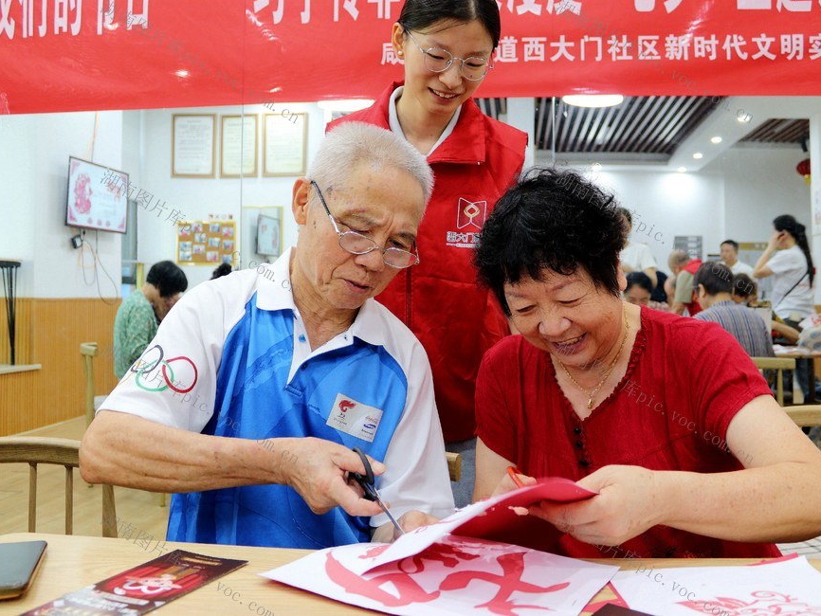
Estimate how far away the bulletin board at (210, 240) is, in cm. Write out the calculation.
Endpoints: (176, 242), (236, 242)
Real span ≈ 28.2 cm
Apparent span = 236 - 176 = 60 px
Focal length ≈ 660 px
Distance = focal length * real span / apparent span = 660 * 28.2 / 60 = 310.2 cm
